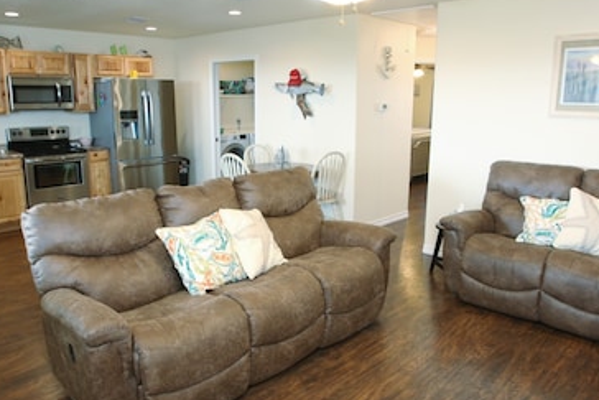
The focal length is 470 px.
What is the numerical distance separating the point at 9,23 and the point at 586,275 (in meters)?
6.53

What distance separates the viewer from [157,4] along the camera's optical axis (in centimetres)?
442

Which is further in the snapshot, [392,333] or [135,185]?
[135,185]

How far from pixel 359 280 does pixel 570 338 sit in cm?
148

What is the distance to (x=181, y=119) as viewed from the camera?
7329 millimetres

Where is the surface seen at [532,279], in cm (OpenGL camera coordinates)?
(158, -54, -324)

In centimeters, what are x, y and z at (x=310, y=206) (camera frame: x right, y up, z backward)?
(8, -5, -363)

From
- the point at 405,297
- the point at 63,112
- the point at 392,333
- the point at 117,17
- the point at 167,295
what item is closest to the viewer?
the point at 167,295

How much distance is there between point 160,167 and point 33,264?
4.31 metres

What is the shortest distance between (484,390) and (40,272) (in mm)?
2425

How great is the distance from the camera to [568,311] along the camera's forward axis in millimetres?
3128

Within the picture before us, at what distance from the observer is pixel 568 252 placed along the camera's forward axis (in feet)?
10.7

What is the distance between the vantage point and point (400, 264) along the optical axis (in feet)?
14.8

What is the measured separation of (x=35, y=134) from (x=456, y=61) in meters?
5.16

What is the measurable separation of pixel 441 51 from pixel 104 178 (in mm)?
4505

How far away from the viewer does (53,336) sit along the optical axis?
92.6 inches

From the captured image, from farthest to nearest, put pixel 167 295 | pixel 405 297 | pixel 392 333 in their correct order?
pixel 405 297, pixel 392 333, pixel 167 295

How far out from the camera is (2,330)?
127 inches

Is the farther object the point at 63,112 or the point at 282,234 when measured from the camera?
the point at 63,112

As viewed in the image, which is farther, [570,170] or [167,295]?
[570,170]

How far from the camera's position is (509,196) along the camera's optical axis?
3.93 meters

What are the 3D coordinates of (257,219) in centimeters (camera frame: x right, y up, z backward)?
(-28, -13, -306)

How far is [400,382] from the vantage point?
105 inches
